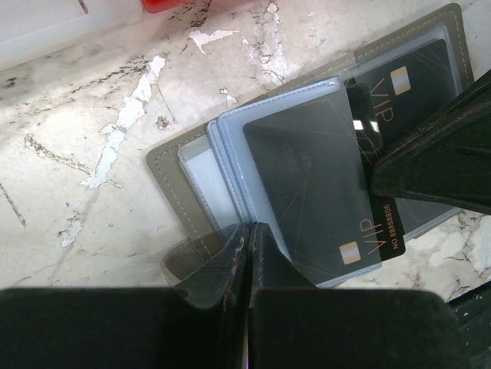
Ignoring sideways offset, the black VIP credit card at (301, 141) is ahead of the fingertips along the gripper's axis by 2.6cm.
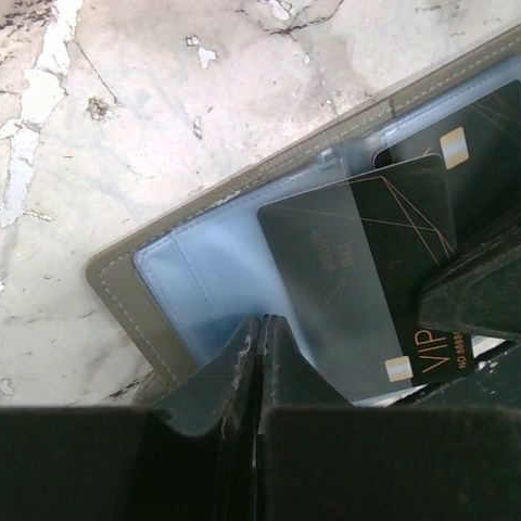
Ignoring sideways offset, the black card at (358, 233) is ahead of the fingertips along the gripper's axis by 1.9cm.
